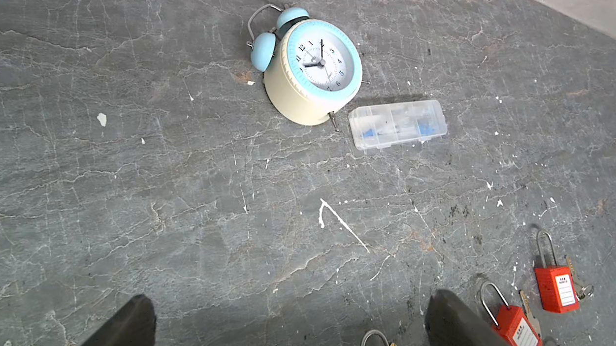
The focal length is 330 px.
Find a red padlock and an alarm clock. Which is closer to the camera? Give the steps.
Red padlock: pixel (554, 278), depth: about 39.4 cm
Alarm clock: pixel (305, 54), depth: about 29.7 cm
Comparison: 29.7 < 39.4
Answer: alarm clock
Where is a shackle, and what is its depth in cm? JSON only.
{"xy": [373, 331], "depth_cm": 30.5}
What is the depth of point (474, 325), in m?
0.079
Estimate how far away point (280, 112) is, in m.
0.326
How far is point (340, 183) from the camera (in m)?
0.334
